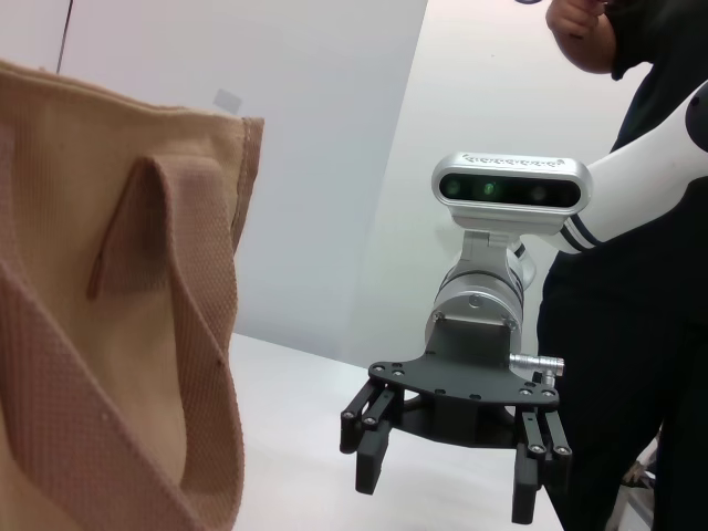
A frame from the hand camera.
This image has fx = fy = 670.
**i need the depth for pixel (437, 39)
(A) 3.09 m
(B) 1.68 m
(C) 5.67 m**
B

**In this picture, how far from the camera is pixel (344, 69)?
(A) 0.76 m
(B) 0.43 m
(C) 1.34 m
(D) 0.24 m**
A

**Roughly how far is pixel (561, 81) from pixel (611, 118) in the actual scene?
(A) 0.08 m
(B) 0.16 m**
B

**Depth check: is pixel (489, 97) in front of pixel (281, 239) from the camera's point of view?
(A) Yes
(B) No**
B

